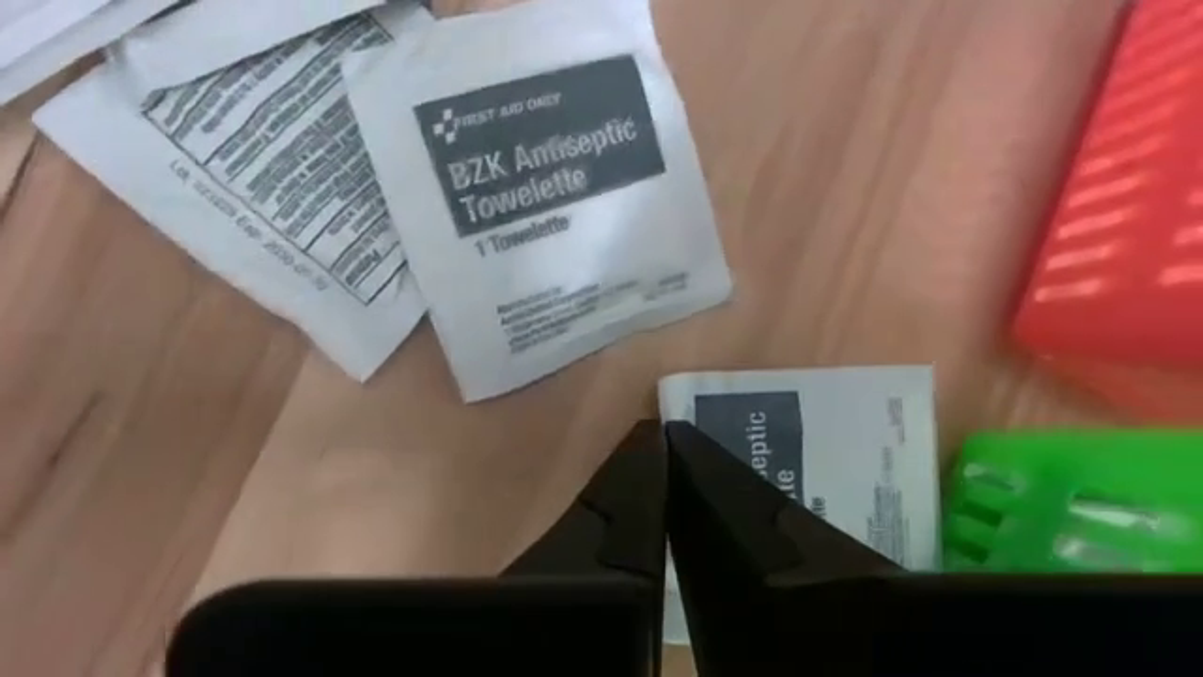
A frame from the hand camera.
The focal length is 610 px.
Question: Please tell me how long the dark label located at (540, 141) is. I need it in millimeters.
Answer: About 37 mm, I think.

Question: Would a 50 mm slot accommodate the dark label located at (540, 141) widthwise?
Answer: yep

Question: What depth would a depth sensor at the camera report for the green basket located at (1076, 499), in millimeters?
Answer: Looks like 101 mm.

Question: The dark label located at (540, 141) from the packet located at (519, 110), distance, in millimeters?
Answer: I get 6 mm.

